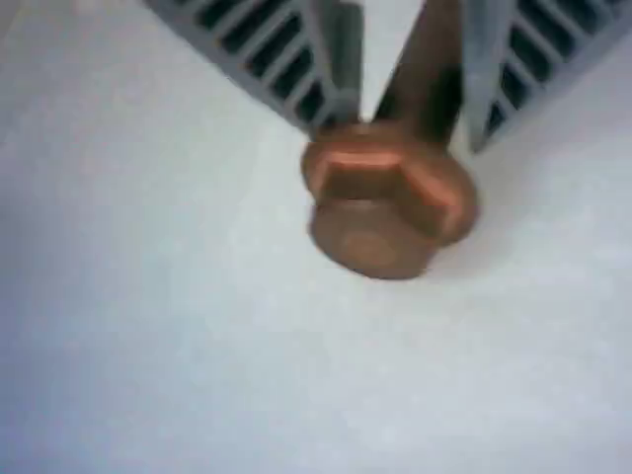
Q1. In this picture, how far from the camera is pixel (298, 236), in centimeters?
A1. approx. 16.1 centimeters

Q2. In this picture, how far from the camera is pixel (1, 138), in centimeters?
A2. approx. 11.6 centimeters

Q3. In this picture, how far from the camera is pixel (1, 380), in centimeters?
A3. approx. 14.4 centimeters

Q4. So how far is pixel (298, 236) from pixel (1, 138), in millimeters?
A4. approx. 91 millimeters

